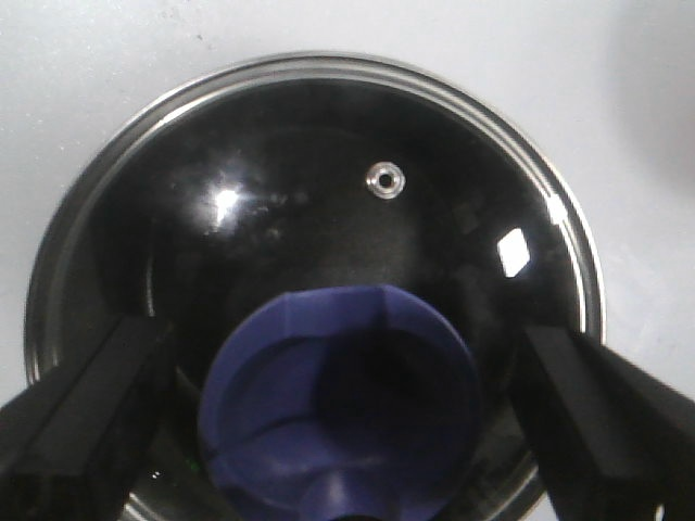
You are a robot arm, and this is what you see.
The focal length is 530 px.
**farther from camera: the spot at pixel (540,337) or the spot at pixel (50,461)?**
The spot at pixel (540,337).

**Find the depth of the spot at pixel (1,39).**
225mm.

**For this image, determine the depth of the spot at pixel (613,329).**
272mm.

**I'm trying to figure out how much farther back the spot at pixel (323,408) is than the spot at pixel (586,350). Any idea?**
21mm.

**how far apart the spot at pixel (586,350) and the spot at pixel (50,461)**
85mm.

